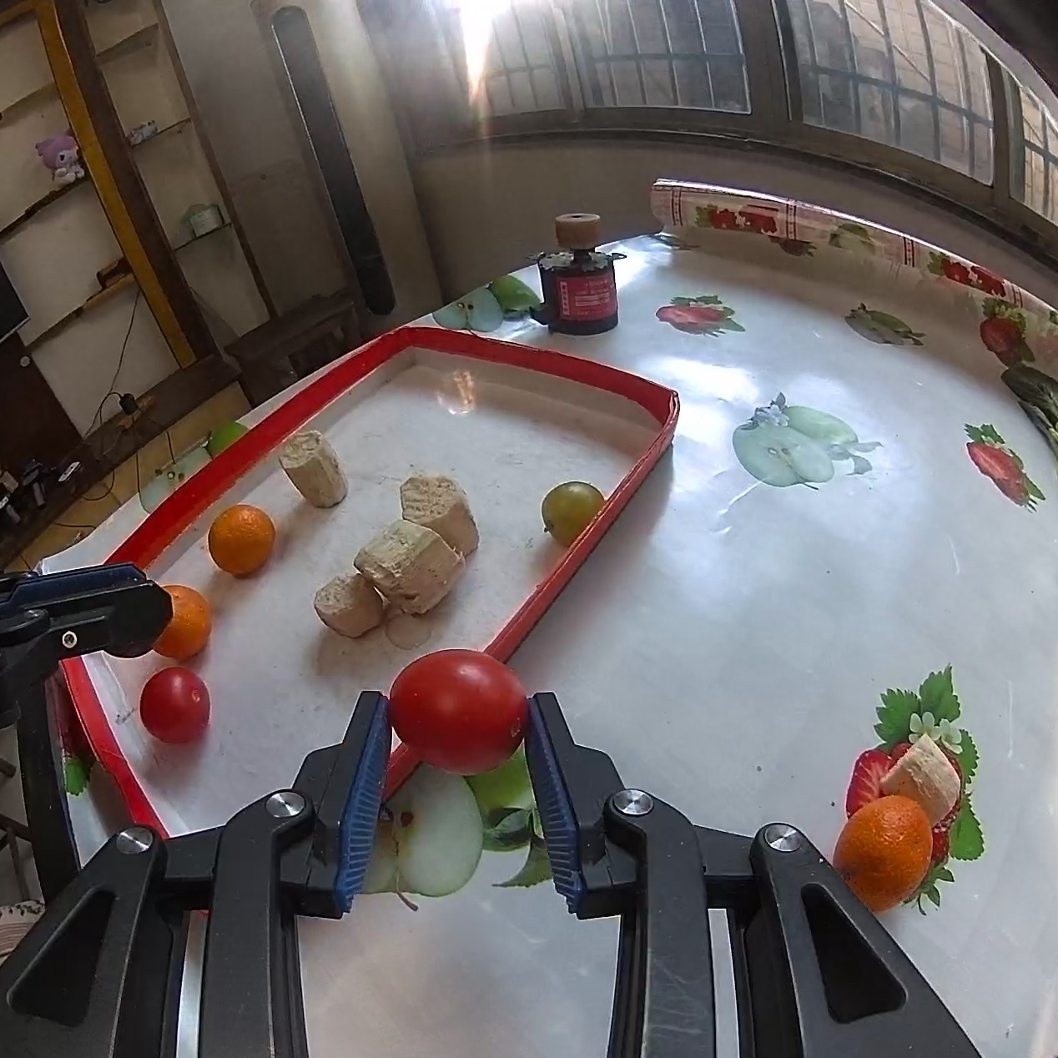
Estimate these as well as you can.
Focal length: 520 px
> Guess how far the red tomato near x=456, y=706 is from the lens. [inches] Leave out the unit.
4.3
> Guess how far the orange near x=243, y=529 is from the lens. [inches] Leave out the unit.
9.2
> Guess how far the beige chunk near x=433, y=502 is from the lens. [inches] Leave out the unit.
8.3
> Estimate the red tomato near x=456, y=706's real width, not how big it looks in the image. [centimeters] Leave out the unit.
3.1
